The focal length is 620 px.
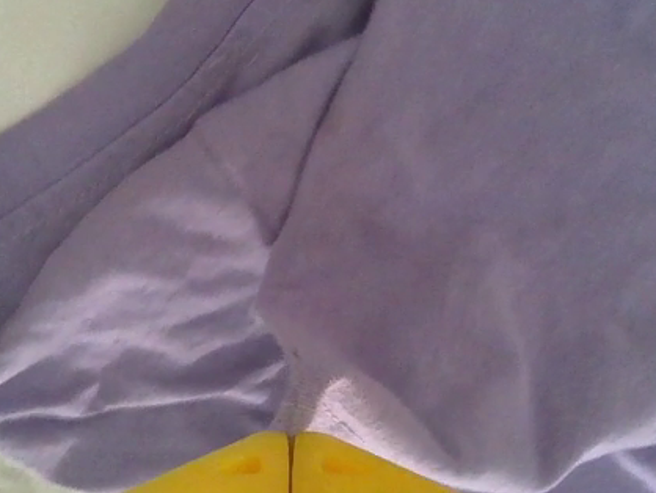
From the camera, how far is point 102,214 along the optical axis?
13.6 cm

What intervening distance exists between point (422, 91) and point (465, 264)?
4.4 cm

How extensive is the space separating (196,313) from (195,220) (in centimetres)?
2.5

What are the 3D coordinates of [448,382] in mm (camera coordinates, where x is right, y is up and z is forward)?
(31, -35, 160)

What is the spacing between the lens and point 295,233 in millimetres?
144

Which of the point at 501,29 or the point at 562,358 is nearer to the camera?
the point at 501,29

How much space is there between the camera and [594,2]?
150mm

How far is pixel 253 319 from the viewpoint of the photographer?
0.15 metres

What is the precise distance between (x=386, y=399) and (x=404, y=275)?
0.104 feet

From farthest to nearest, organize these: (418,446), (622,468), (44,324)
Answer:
(622,468) > (418,446) > (44,324)

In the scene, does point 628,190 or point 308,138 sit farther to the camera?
point 628,190

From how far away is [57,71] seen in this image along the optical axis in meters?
0.13

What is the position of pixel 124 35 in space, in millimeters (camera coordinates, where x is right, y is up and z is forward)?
(-45, 46, 134)

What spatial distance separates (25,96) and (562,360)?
0.15 m

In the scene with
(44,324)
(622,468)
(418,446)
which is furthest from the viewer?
(622,468)

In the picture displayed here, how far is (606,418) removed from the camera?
163mm

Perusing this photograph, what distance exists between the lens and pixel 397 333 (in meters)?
0.15

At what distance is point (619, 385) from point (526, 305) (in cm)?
3.3

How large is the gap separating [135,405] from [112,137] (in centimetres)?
6.8

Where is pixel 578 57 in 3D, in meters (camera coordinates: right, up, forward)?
(0.059, 0.045, 0.153)

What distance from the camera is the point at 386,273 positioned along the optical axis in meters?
0.15

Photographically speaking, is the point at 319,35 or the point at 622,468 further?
the point at 622,468

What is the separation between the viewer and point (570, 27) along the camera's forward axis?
150 millimetres
